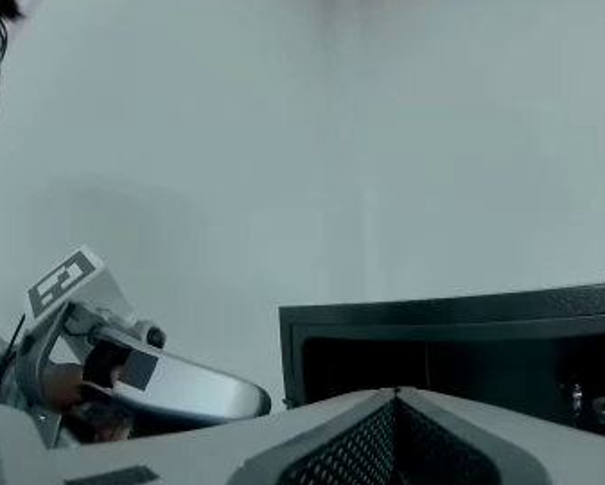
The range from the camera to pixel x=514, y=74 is 55.5 cm.
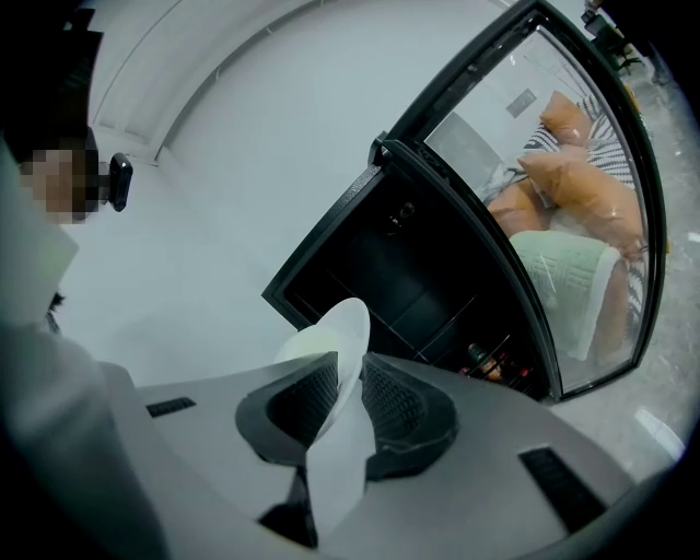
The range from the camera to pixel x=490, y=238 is 21.7 cm.
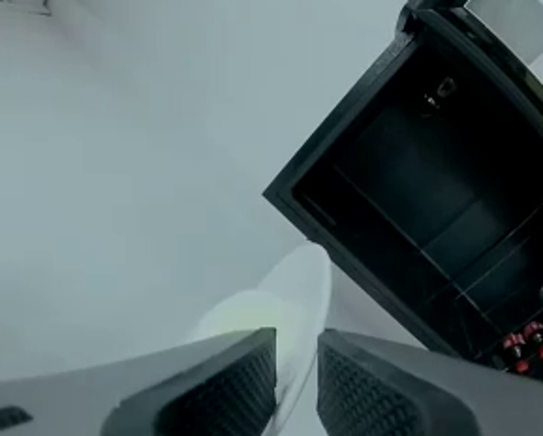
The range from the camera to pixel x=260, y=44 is 88.3 cm.
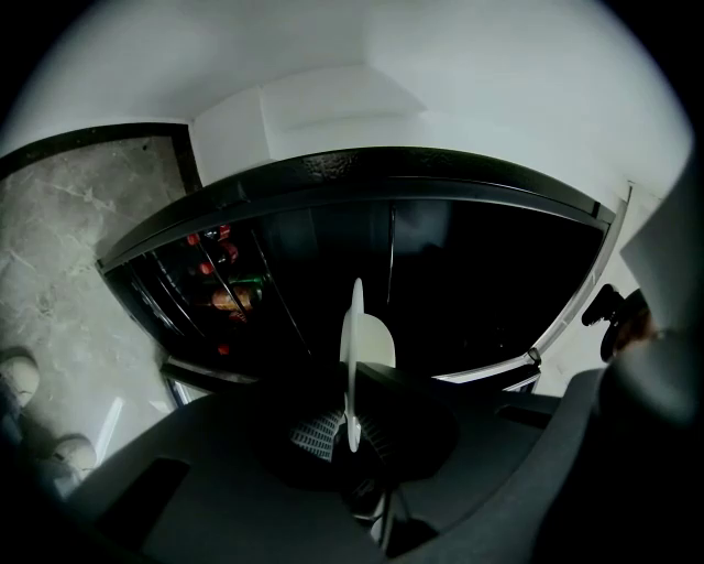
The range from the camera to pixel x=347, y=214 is 38.9 cm.
